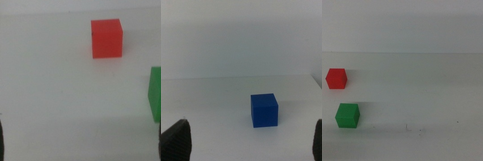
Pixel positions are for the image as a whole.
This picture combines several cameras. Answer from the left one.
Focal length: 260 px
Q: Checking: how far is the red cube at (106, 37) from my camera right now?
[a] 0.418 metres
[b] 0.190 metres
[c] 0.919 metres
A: [a]
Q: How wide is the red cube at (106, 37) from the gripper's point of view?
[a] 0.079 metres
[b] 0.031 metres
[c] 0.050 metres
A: [c]
